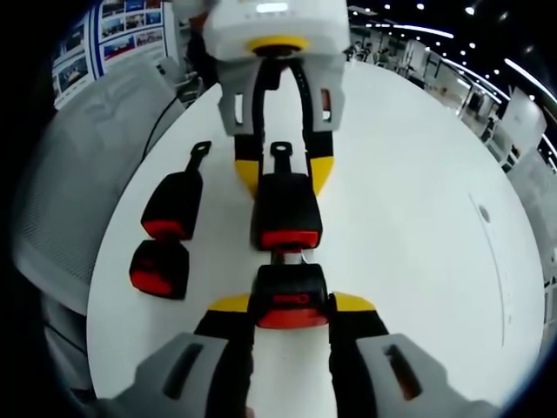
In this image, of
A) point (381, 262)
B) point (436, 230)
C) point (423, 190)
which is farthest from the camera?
point (423, 190)

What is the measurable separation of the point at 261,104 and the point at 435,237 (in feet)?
0.77

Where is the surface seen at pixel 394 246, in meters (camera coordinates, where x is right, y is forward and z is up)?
(0.111, 0.160, -0.033)

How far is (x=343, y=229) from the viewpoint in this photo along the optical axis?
170 millimetres

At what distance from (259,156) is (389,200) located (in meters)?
0.16

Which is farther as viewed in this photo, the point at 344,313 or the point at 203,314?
the point at 203,314

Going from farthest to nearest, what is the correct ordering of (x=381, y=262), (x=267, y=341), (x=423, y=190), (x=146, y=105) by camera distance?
(x=146, y=105), (x=423, y=190), (x=381, y=262), (x=267, y=341)

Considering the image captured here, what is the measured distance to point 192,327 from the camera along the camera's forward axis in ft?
0.37

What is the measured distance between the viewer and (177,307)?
12.2cm

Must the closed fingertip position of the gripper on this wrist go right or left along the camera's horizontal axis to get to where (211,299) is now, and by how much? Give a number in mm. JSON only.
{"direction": "left", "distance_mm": 63}

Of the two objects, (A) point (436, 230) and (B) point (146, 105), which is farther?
(B) point (146, 105)

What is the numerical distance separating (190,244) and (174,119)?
0.999ft

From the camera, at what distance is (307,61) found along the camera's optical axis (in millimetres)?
92

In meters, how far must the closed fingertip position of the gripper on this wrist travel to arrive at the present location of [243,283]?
0.04

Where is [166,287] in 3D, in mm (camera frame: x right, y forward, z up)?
(-87, 108, -55)

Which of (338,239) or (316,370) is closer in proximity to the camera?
(316,370)

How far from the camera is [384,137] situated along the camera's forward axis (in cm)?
27.8

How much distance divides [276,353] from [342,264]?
0.09 meters

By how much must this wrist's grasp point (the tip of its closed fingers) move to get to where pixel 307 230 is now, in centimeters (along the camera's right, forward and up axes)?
(1.3, 0.6, 5.0)

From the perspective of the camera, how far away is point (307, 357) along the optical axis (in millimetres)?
107

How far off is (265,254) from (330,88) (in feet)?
0.47

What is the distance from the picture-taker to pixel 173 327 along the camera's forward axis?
11.1 centimetres

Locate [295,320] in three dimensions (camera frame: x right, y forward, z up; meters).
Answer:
(0.007, 0.105, -0.069)

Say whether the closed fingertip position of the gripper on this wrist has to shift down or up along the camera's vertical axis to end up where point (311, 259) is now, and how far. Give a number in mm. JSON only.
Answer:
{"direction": "up", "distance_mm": 23}

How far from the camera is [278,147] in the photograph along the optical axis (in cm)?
23.3

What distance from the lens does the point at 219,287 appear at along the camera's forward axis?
0.14 meters

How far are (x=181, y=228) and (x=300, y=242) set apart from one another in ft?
0.33
